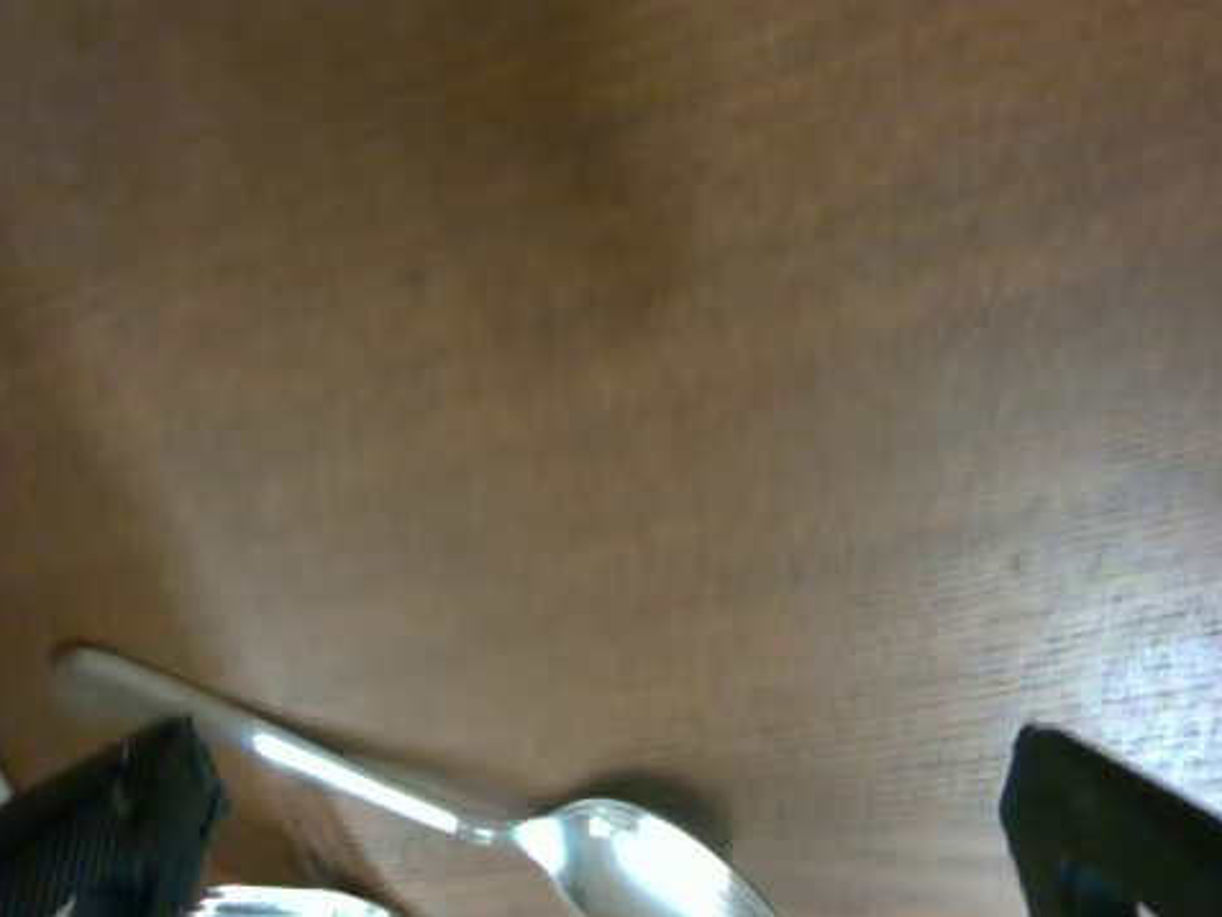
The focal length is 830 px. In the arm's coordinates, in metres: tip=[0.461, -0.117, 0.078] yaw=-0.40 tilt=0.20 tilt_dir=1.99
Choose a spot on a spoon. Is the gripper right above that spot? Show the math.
Spoon: at (628, 869)
Spot straight below the gripper: (661, 510)
Error right in the image ≈ -0.006 m
Error up in the image ≈ -0.095 m
Image right, in the arm's axes = (cos(yaw), sin(yaw)) = (cos(-0.40), sin(-0.40)) = (0.921, -0.389)
Image up, in the arm's axes = (-sin(yaw), cos(yaw)) = (0.389, 0.921)
Move = error right × image right + error up × image up = -0.006 × (0.921, -0.389) + (-0.095) × (0.389, 0.921) = (-0.042, -0.085) m
Target = tip + move = (0.461, -0.117) + (-0.042, -0.085) = (0.419, -0.202) m
Distance to move = √((-0.042)² + (-0.085)²) = 0.095 m
Lined up (within 0.02 m)? 0.095 ≥ 0.02, so no
